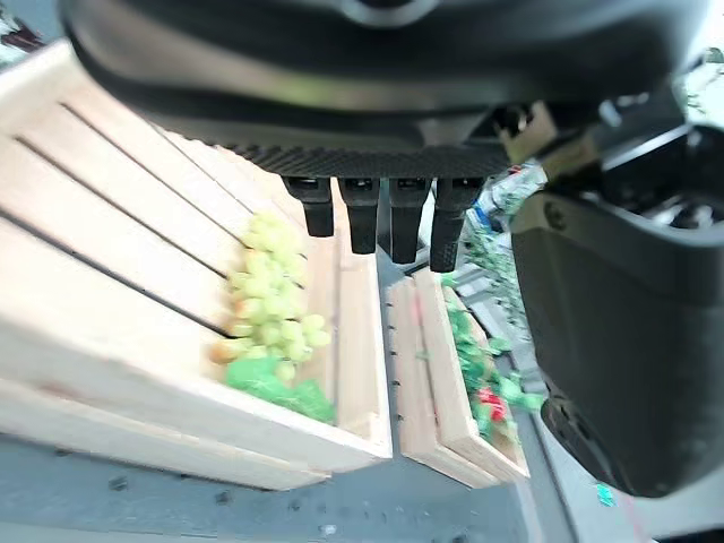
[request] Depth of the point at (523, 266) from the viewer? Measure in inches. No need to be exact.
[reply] Roughly 3 in.
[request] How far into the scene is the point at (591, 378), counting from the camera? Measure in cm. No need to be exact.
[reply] Approximately 7 cm.
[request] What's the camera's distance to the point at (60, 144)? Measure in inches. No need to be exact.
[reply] I'd say 12 in.
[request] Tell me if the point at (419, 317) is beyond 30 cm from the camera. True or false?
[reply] true
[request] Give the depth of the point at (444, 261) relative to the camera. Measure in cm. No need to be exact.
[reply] Roughly 16 cm.
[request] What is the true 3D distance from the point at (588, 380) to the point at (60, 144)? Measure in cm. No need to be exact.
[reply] Just about 42 cm.
